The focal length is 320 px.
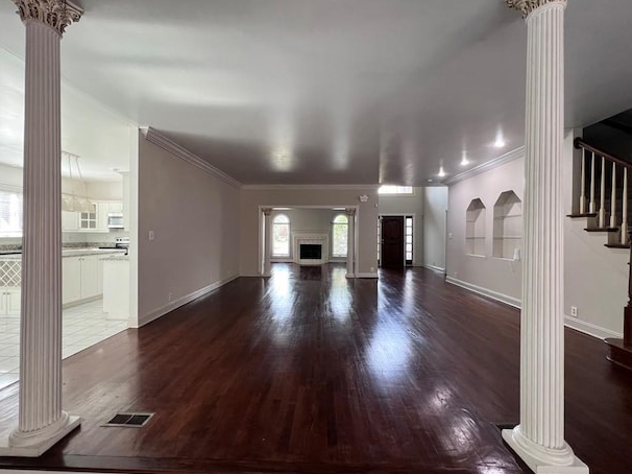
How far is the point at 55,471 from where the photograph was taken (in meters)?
1.60

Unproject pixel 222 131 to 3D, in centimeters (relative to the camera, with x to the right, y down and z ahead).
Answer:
(-122, -138, 412)

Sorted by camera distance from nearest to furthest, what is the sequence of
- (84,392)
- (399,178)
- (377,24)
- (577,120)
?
(377,24), (84,392), (577,120), (399,178)

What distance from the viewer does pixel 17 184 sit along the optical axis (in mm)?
5976

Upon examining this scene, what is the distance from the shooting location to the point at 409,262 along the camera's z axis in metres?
12.4

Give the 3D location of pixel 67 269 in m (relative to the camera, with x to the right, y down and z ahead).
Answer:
(-4.01, 0.53, 5.05)

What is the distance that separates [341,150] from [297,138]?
930 millimetres

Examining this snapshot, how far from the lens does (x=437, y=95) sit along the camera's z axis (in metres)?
3.07

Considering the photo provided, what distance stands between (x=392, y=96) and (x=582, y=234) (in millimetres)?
3021

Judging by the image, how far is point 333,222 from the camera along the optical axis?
13.4m

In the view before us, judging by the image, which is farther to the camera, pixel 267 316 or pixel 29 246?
pixel 267 316

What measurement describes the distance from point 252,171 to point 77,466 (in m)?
5.79

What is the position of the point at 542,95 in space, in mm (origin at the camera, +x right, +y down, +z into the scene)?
(1174, -733, 1662)

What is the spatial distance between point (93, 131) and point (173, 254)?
6.45ft

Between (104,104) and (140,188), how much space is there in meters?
1.05

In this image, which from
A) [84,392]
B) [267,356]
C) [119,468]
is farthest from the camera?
[267,356]

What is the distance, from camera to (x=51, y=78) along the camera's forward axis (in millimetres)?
1789

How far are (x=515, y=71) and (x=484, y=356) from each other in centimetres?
262

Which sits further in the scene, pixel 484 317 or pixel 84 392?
pixel 484 317

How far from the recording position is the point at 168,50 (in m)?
2.31

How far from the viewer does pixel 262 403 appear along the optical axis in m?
2.24

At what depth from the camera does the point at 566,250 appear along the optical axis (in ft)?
13.9

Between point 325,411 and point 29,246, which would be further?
point 325,411
